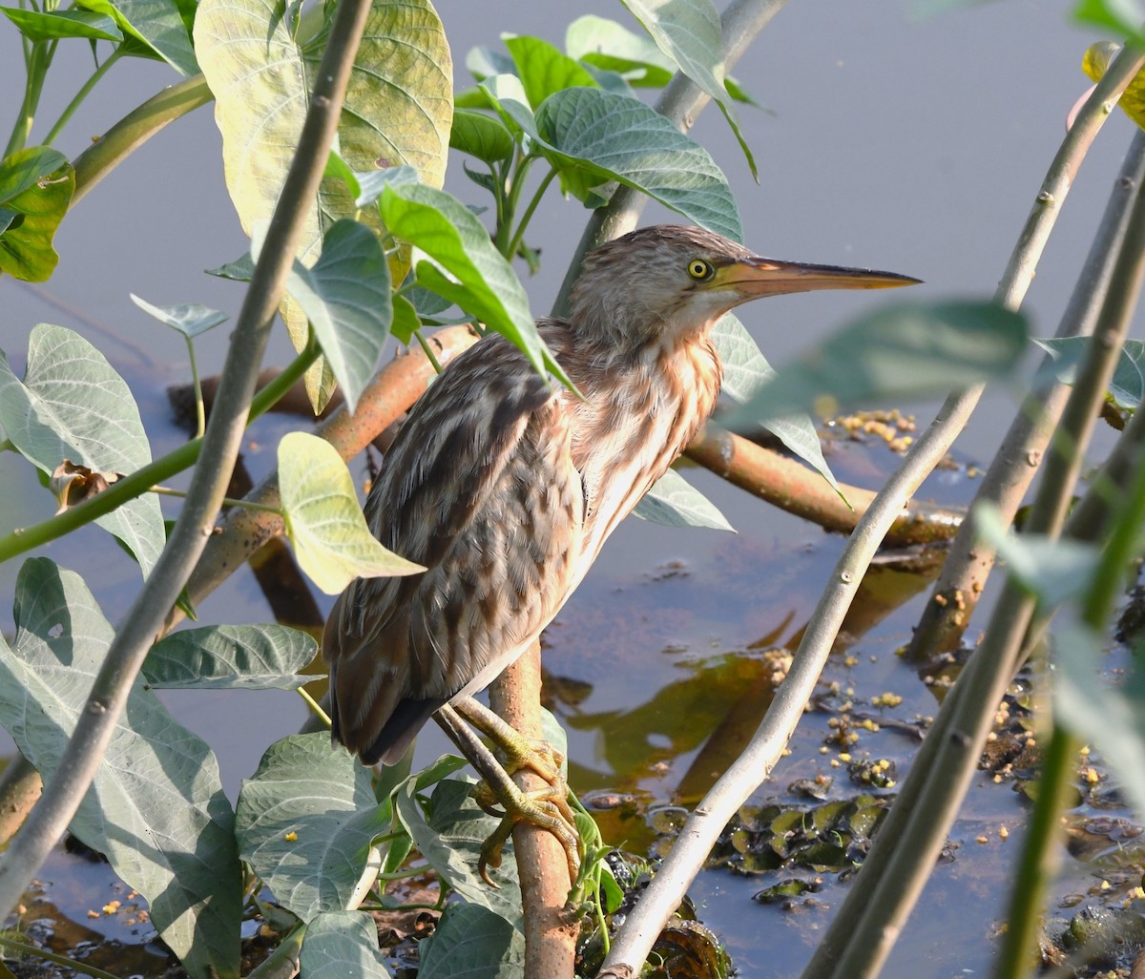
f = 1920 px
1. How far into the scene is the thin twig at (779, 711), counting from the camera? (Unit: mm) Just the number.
578
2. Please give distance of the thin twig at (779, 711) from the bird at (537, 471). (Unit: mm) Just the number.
107
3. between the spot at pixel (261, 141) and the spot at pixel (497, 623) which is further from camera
spot at pixel (497, 623)
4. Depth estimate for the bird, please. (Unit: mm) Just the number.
609
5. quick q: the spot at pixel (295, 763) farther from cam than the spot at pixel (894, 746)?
No
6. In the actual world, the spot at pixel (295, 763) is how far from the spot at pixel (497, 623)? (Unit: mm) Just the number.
76
